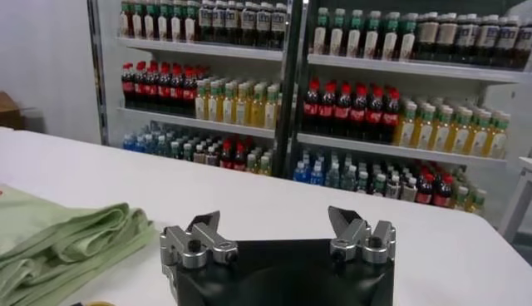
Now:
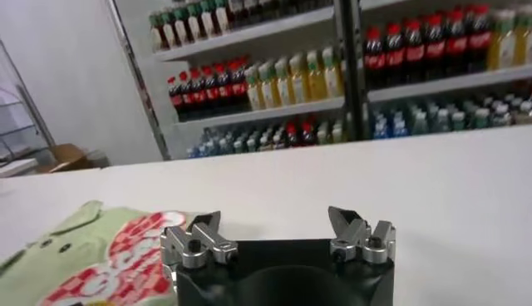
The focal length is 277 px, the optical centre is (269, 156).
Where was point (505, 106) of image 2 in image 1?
[399, 176]
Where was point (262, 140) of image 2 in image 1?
[198, 147]
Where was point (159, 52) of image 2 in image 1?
[123, 37]
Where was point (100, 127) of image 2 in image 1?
[44, 86]
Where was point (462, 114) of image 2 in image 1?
[367, 173]
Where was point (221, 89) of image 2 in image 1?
[172, 90]
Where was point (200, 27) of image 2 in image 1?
[168, 28]
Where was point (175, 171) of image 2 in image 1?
[81, 154]
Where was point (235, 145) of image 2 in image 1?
[172, 144]
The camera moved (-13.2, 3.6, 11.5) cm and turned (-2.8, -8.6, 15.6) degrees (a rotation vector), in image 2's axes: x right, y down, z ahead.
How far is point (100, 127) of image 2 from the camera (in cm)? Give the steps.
Same point in image 1: (44, 86)
Lens distortion: small
With the camera's turn undone = (44, 86) rotated by (2.8, 8.6, -15.6) degrees = (93, 132)
Disparity in x = 93 - 100 = -7 px, too small to triangulate
Estimated depth ≈ 242.2 cm
